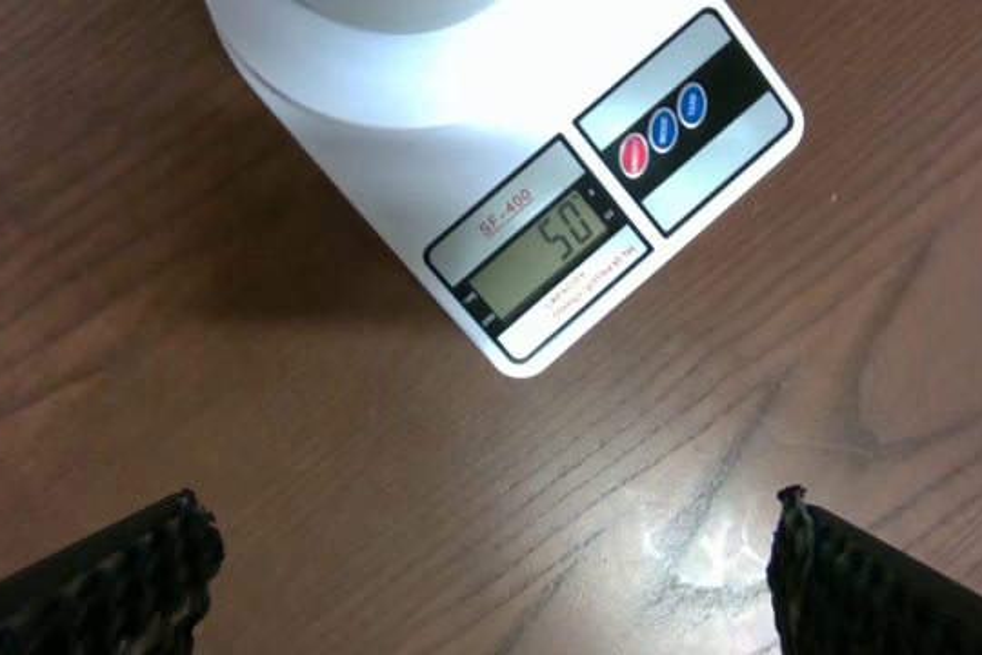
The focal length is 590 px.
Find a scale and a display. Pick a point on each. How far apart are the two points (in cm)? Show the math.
Scale: pixel (541, 133), depth ≈ 21.3 cm
Display: pixel (564, 233), depth ≈ 21.7 cm
Offset across the image ≈ 3.7 cm
Depth offset = 21.7 - 21.3 = 0.4 cm
Distance = √(offset across the image² + depth offset²) = √(3.7² + 0.4²) = 3.7 cm
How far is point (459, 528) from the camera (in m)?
0.234
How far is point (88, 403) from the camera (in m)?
0.230
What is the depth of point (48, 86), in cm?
23.0
